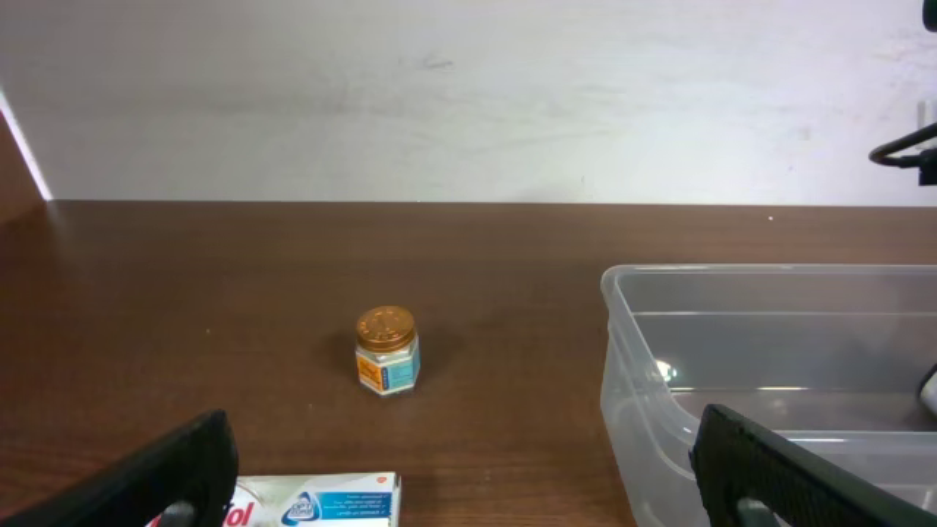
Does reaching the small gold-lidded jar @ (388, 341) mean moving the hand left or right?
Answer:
Left
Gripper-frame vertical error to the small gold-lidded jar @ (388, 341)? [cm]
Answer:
Down by 11.4 cm
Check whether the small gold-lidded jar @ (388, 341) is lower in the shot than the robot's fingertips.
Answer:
No
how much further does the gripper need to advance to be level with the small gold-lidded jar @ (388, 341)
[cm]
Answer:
Roughly 19.2 cm
